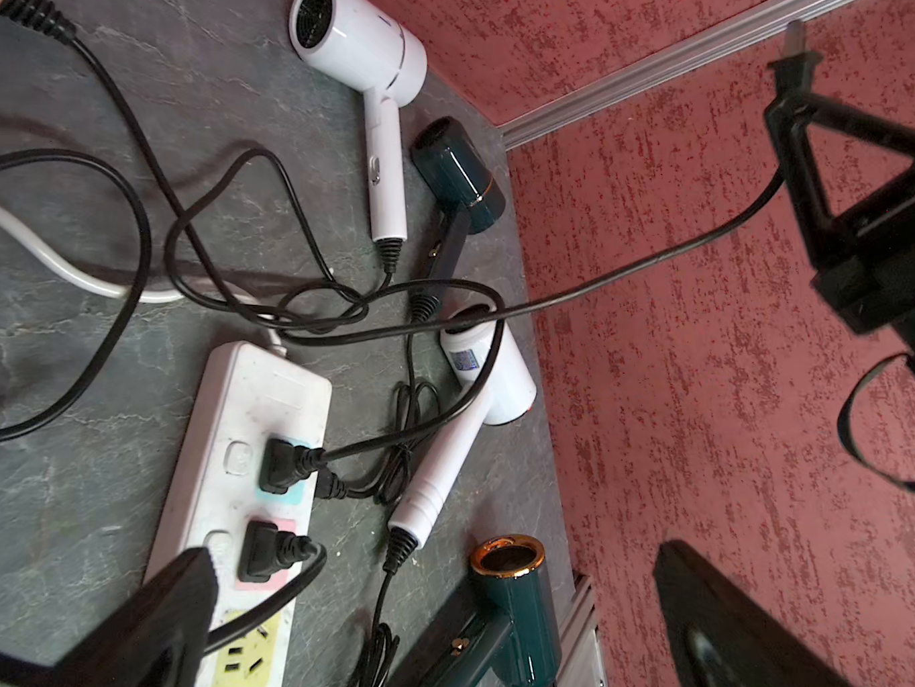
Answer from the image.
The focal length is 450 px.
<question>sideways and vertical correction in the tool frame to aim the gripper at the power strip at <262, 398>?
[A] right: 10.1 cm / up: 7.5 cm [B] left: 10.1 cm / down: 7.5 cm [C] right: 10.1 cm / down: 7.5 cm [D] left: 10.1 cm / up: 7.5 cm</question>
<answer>B</answer>
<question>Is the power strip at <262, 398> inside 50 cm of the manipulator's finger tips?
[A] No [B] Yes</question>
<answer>B</answer>
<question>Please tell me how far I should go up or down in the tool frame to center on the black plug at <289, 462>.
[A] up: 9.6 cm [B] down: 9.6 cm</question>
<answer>B</answer>
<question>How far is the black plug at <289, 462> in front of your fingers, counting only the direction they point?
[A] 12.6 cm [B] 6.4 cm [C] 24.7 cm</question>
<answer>A</answer>
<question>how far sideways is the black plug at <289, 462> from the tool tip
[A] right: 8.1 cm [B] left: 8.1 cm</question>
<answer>B</answer>
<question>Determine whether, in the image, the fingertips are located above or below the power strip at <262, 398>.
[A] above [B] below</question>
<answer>B</answer>
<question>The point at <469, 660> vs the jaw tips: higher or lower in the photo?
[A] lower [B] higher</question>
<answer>A</answer>
